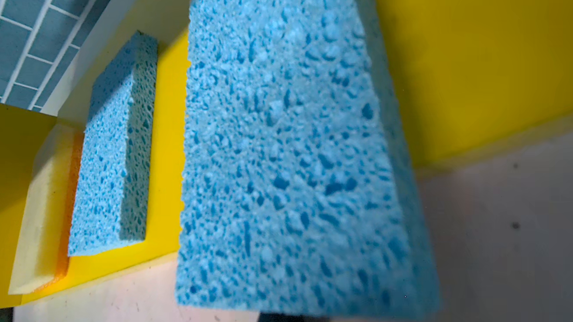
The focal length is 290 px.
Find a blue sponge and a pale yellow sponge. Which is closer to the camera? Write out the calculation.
Blue sponge: pixel (111, 195), depth ≈ 15.7 cm
Pale yellow sponge: pixel (41, 261), depth ≈ 20.7 cm
Comparison: 15.7 < 20.7
Closer to the camera: blue sponge
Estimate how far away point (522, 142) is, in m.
0.069
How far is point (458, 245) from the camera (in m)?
0.073
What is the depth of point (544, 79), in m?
0.060
